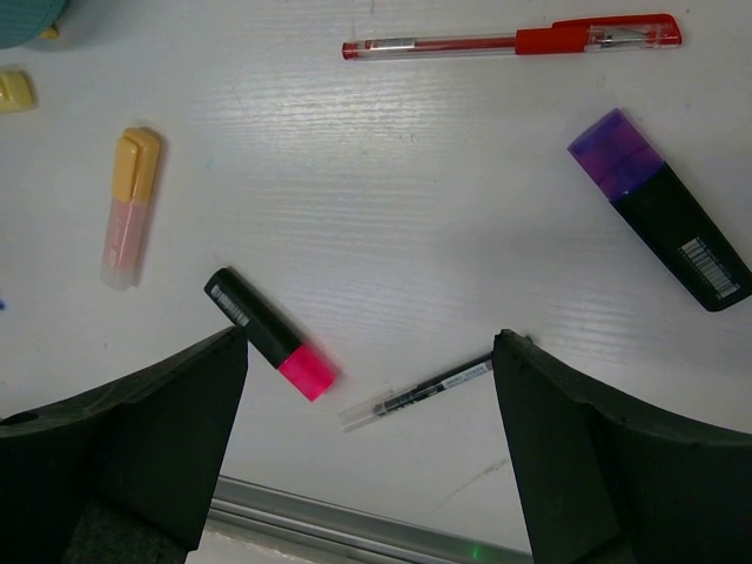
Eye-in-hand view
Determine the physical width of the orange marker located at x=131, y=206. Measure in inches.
0.9 inches
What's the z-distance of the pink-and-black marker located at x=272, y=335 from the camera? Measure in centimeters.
29.8 centimeters
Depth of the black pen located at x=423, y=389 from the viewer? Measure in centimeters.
28.6 centimeters
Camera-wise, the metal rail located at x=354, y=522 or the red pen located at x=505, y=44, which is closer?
the red pen
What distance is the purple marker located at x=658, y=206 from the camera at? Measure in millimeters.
203 millimeters
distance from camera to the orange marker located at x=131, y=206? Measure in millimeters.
297 millimeters
